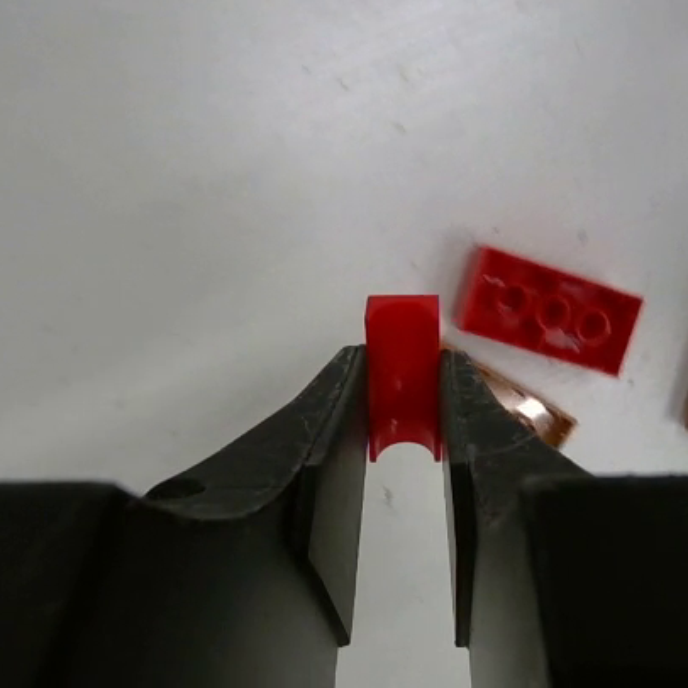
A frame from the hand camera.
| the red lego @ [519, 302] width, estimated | 0.030 m |
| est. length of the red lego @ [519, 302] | 0.065 m |
